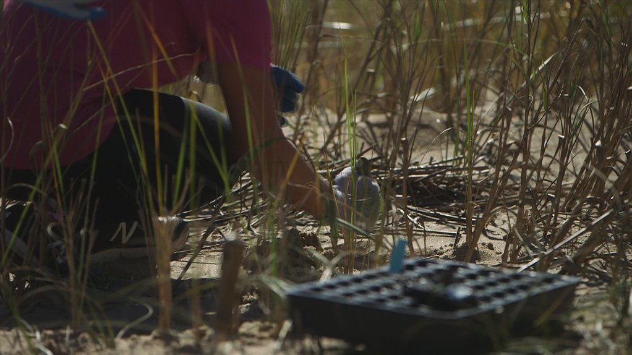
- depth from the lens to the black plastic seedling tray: 1.89m
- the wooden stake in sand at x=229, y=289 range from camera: 1.97m
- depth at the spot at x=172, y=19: 2.39m
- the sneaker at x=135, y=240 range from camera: 2.63m
